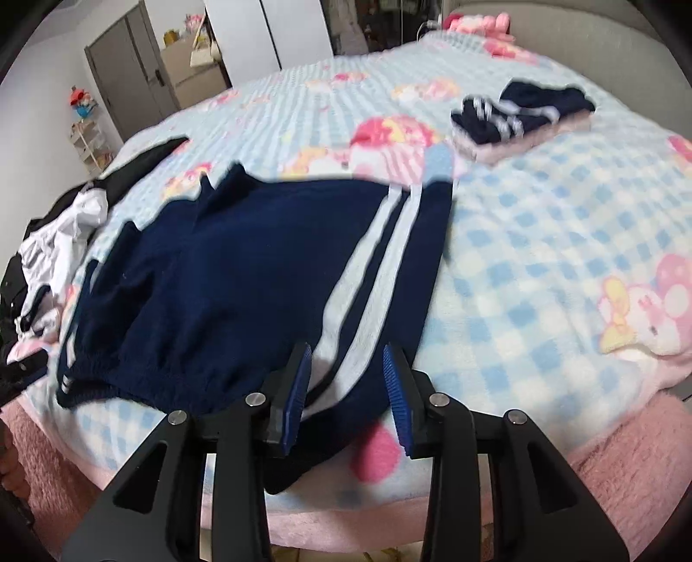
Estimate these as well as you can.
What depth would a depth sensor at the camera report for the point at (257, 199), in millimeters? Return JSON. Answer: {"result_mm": 249}
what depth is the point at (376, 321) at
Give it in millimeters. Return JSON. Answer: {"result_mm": 136}
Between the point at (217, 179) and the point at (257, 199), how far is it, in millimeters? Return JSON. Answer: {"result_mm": 141}
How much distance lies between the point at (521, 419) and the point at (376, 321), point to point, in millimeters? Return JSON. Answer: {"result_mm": 87}
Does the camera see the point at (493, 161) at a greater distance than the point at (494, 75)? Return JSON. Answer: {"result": false}
